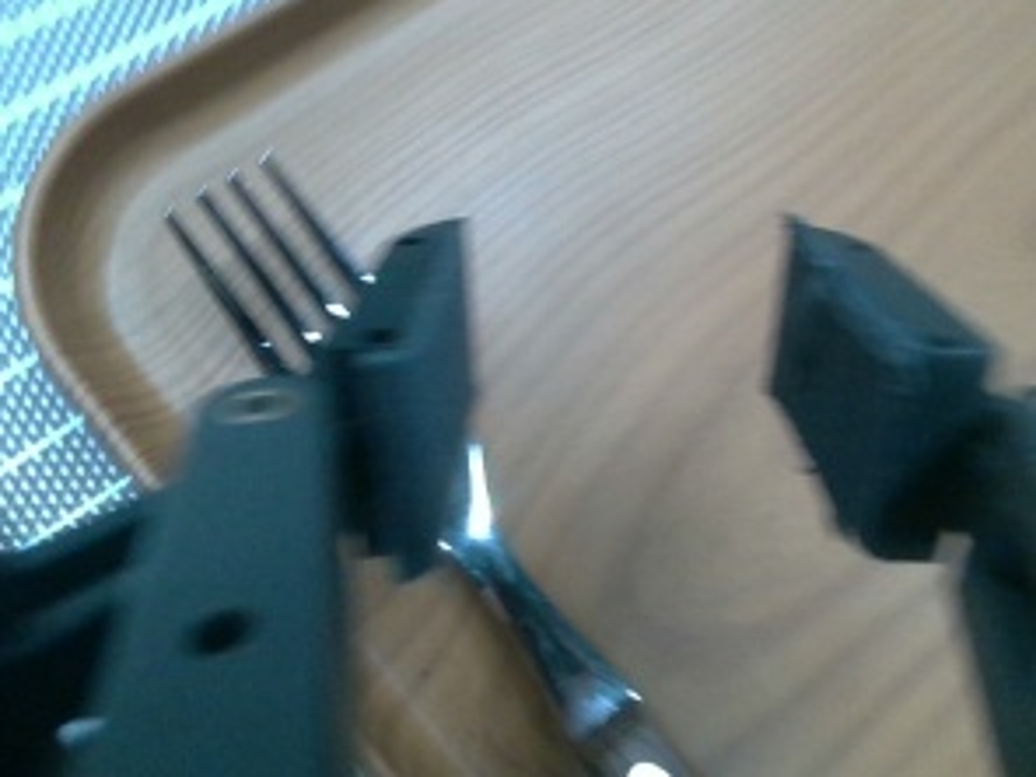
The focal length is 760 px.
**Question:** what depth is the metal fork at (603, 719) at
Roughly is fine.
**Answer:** About 131 mm.

